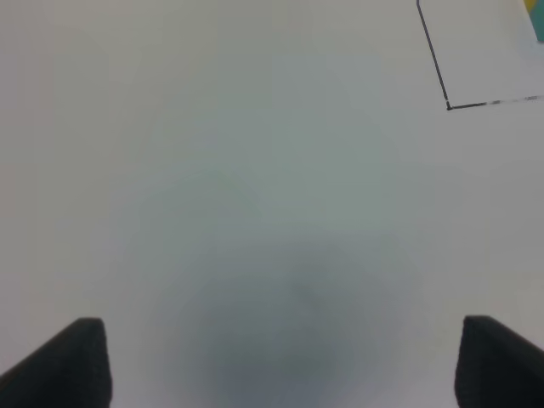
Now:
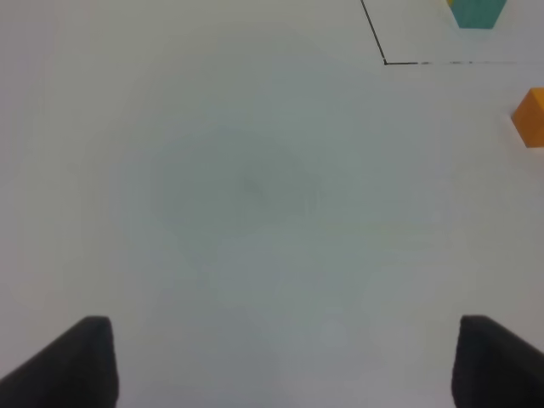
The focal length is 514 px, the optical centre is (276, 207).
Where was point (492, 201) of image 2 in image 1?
out of view
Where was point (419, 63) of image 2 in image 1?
[489, 103]
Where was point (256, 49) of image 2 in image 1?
[300, 106]
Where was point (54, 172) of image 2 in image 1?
[113, 294]
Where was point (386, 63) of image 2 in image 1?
[449, 107]
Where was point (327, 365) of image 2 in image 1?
out of view
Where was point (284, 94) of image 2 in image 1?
[334, 167]
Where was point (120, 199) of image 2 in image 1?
[177, 320]
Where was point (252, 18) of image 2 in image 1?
[293, 60]
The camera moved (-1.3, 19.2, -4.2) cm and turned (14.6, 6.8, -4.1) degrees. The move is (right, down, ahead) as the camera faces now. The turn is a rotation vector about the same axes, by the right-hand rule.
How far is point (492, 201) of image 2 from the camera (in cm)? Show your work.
In image 1: out of view, so can't triangulate
Estimated depth ≈ 44.7 cm
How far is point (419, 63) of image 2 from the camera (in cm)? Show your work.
In image 1: (489, 103)
Lens distortion: small
With the camera's turn undone = (489, 103) rotated by (-14.6, -6.8, 4.1) degrees = (420, 249)
Shift in y = 249 − 63 = 186 px
Pixels from centre = 249 − 207 = 42 px
Depth = (focal length × move down − pixels from centre × move ahead) / shift = (514 × 19.2 − 42 × (-4.2)) / 186 = (9868.8 − (-176.4)) / 186 = 10045.2 / 186 = 54.0 cm
